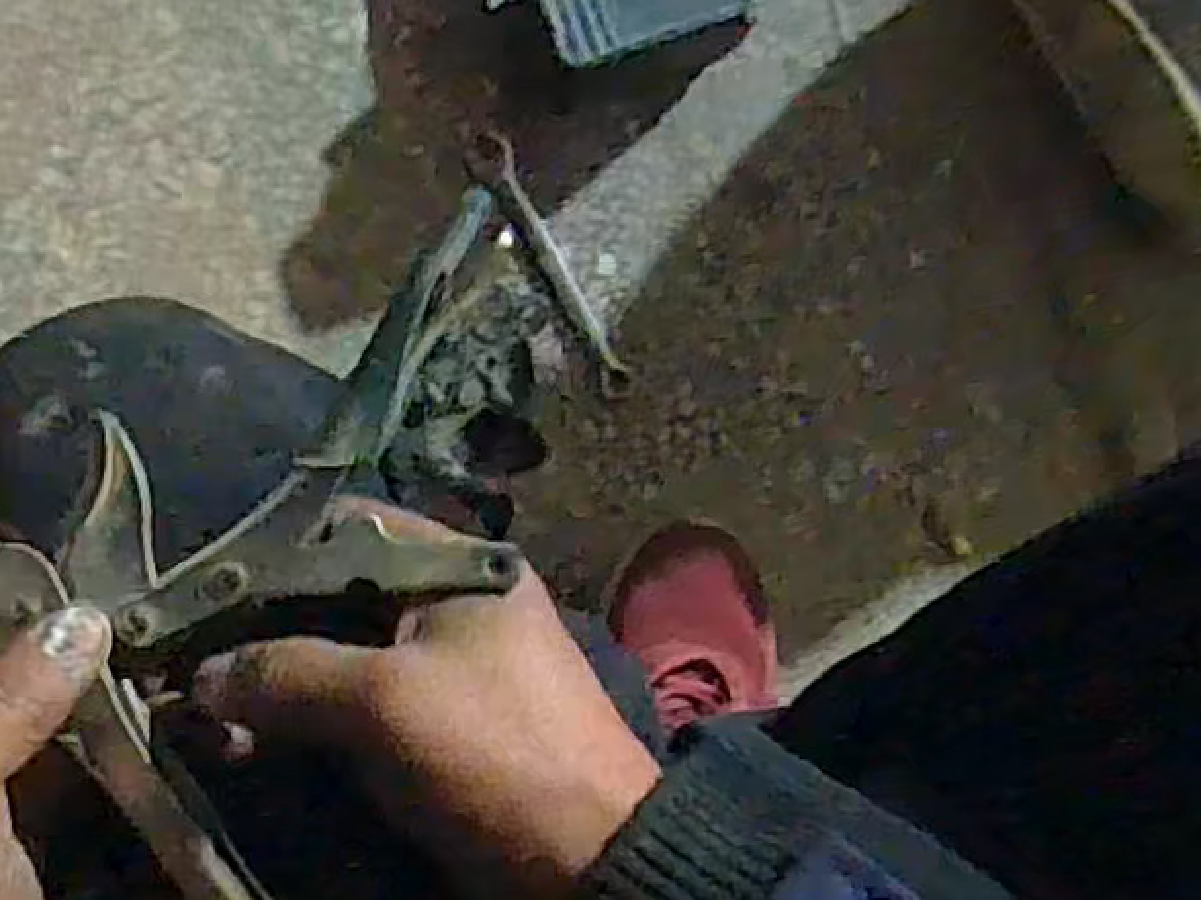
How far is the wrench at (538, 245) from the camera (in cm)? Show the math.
Edges: (475, 130), (614, 395)
Physical span across the view ≈ 16.7 cm
Span in the image = sqrt((614 - 475)^2 + (395 - 130)^2) = 299 px
Focal length ≈ 1240 px
Distance = focal length * physical span / span in the image = 1240 * 16.7 / 299 = 69.3 cm
